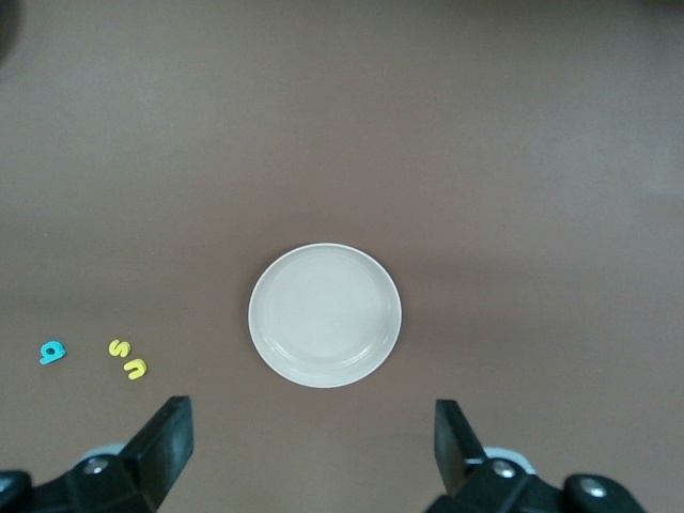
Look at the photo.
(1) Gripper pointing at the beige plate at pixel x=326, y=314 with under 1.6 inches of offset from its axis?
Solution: No.
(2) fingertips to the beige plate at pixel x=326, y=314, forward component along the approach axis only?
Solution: About 390 millimeters.
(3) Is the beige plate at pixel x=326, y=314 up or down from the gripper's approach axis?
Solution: Down.
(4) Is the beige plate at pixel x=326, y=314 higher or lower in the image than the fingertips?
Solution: Higher.
